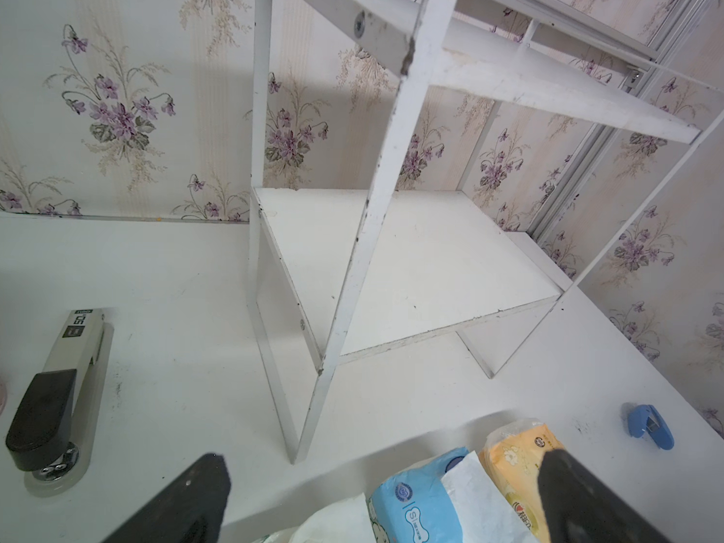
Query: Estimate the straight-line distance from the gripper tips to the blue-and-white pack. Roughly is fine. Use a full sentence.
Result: Measured from the fingertips, the blue-and-white pack is 21 centimetres away.
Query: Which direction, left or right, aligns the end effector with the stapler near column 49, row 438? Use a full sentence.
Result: To grasp the stapler, the jaws have to slide left.
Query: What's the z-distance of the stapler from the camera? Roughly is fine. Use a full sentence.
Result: The distance between the camera and the stapler comes out to 23 centimetres.
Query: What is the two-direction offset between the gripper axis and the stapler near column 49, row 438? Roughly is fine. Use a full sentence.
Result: In the gripper frame, pointing the fingers straight at the stapler near column 49, row 438 calls for a shift of 24 centimetres to the left and 11 centimetres down.
